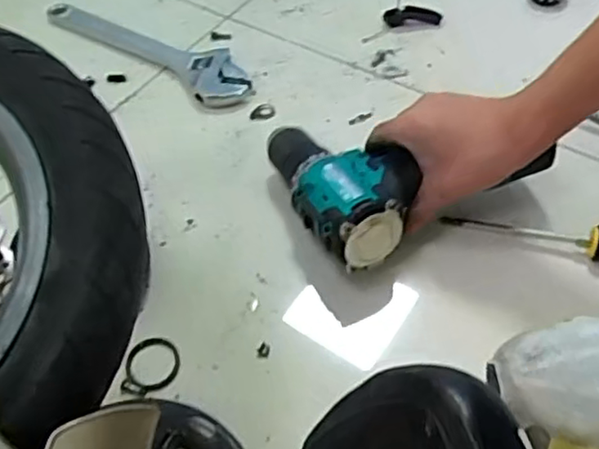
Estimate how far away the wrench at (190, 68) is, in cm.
71.3
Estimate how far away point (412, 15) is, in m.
0.706
